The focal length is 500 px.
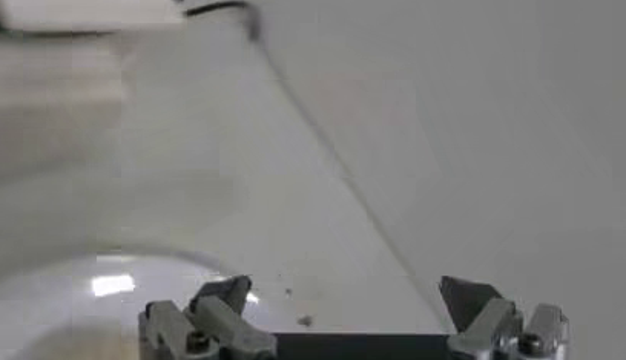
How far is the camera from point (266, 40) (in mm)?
551

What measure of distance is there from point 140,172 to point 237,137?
0.334 feet

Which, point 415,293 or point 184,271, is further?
point 415,293

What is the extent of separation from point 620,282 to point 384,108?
10.53 inches

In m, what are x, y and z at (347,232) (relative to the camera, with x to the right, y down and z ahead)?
(0.033, 0.049, 0.481)

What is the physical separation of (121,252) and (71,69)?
0.14 metres

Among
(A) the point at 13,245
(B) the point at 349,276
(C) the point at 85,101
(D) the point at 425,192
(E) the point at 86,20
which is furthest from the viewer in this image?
(D) the point at 425,192

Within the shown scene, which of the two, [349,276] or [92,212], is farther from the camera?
[349,276]

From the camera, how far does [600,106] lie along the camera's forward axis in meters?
0.38

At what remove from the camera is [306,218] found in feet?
1.51

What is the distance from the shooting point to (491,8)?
1.409 ft

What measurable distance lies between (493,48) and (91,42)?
32.9 cm

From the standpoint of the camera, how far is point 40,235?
32.6cm

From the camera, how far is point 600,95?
37.8 cm

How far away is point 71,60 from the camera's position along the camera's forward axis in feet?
0.79

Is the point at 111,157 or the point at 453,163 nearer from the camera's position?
the point at 111,157

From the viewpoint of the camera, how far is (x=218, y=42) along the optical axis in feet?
1.67

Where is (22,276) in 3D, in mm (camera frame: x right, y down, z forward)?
(-167, 55, 292)

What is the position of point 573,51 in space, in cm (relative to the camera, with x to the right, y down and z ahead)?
(20.5, -10.2, 38.8)

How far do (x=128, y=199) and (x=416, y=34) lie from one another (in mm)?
307

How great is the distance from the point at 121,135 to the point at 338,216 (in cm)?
20.8

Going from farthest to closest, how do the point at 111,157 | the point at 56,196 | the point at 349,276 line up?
the point at 349,276 > the point at 111,157 > the point at 56,196

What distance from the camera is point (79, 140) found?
37.3 cm
